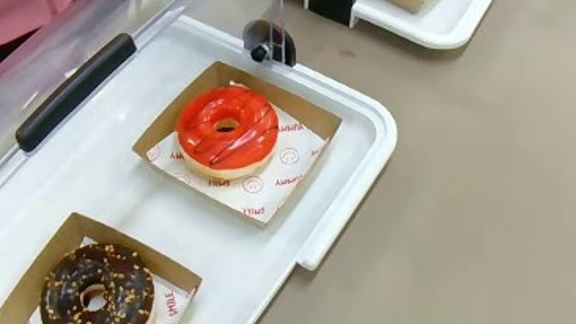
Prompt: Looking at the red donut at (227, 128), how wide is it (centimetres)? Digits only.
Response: 8.9

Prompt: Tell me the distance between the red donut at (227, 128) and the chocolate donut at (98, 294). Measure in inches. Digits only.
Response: 7.3

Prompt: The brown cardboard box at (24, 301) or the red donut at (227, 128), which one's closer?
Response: brown cardboard box

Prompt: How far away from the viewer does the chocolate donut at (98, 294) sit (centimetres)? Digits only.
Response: 41.9

